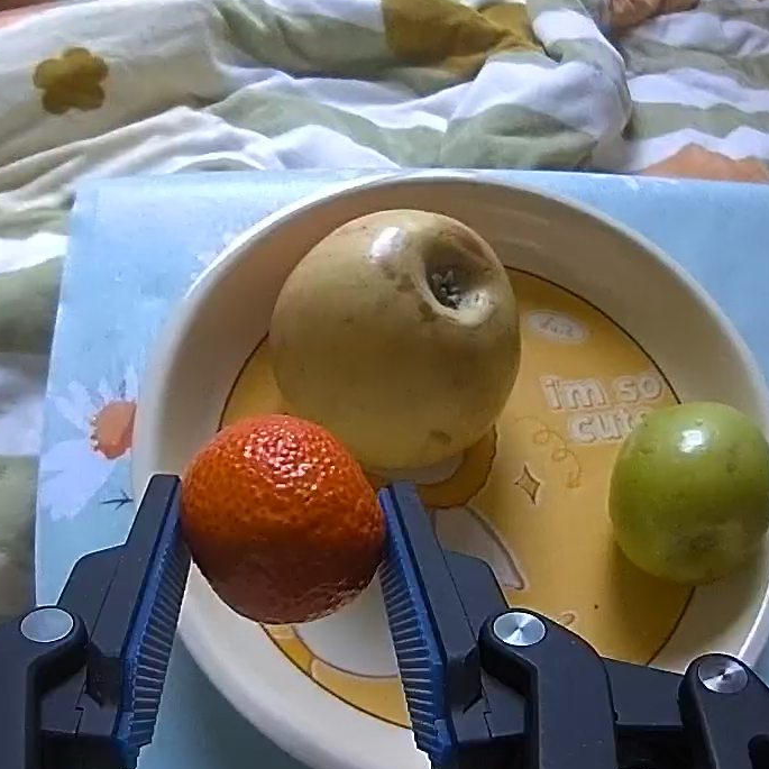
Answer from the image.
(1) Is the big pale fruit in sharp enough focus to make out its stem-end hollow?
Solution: Yes, it is clear enough to see the dark, rough hollow near its top.
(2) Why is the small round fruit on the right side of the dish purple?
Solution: It isn't purple; the small round fruit on the right is green.
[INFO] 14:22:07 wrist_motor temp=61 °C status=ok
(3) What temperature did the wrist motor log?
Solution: 61 °C
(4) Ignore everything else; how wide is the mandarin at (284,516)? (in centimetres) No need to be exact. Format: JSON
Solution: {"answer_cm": 3}
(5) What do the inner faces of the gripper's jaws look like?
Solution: They are blue with a row of fine ridges.
